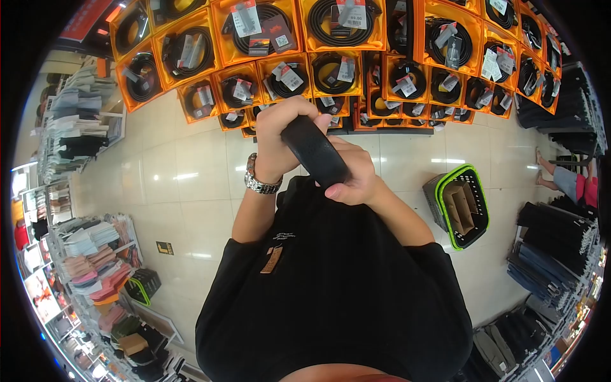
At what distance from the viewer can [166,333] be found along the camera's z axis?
162.3 cm

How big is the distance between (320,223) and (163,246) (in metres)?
2.28

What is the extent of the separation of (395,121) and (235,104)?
920 millimetres

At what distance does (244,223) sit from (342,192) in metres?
0.20

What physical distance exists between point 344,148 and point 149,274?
2.76 m

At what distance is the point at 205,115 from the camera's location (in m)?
0.55

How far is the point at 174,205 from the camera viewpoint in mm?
1673

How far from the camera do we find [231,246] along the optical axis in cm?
35.0

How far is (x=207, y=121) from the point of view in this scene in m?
1.36

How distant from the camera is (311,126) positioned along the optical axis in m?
0.19

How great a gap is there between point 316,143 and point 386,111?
2.470 ft

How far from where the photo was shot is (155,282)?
1.73 metres

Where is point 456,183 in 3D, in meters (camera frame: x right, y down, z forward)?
(1.031, -0.109, 1.136)

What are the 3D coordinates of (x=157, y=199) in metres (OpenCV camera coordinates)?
(-1.703, 0.002, 1.649)

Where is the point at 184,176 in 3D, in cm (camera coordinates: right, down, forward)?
(-121.2, -21.2, 155.3)

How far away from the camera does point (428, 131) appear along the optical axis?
4.179ft

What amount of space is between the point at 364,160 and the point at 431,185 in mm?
1261

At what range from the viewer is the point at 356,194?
0.23 metres
